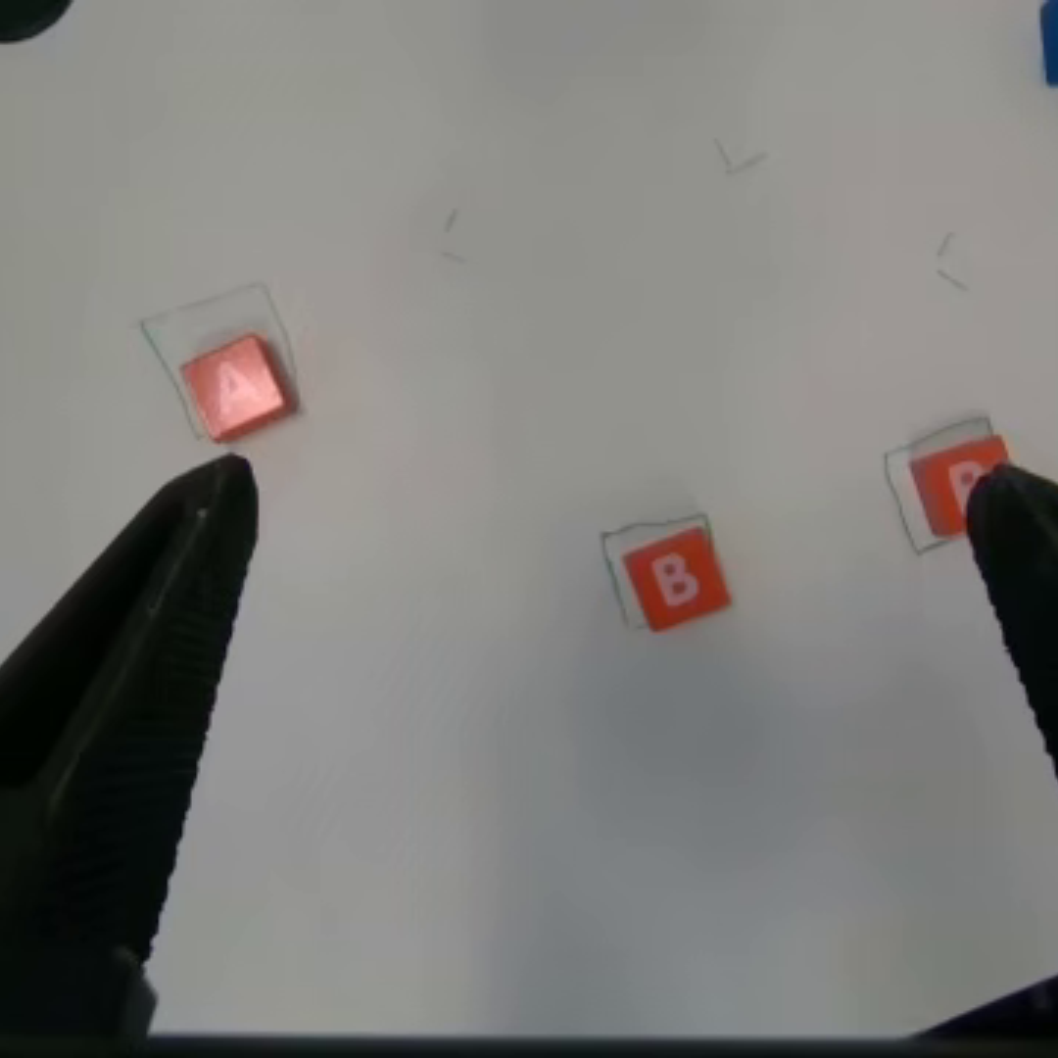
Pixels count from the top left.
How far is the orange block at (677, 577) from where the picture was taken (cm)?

33.8

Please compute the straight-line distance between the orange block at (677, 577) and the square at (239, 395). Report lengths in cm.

16.9

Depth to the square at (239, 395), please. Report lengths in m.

0.339

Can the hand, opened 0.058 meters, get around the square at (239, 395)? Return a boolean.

true

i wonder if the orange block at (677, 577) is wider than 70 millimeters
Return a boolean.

false

